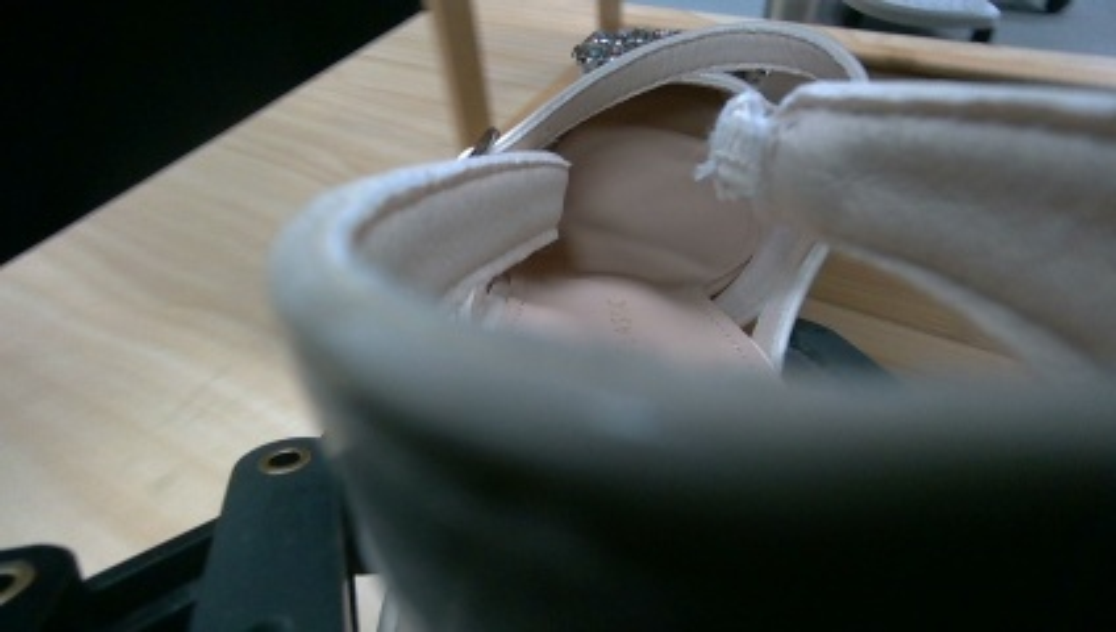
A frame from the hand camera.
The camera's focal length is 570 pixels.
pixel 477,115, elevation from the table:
3.2 centimetres
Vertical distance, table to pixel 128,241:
0.0 centimetres
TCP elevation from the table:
6.3 centimetres
